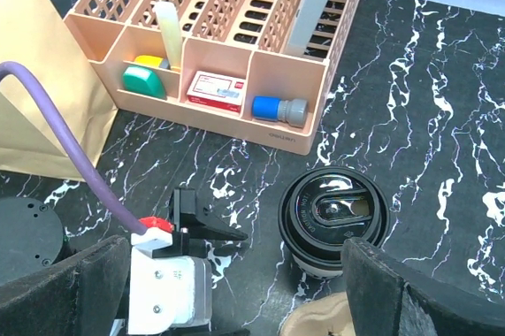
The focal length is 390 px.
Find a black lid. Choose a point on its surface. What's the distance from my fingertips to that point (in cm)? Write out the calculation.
Where the fingertips would meet: at (232, 244), depth ≈ 14.9 cm
Black lid: at (333, 209), depth ≈ 30.3 cm
Ahead = object depth - fingertip depth = 30.3 - 14.9 = 15.4 cm
Right of the fingertips ≈ 7.2 cm
Down from the fingertips ≈ -1.0 cm
Total distance = √(ahead² + right² + down²) = √(15.4² + 7.2² + (-1.0)²) = 17.0 cm
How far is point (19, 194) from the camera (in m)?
0.472
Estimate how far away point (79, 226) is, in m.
0.448
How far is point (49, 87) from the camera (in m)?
0.378
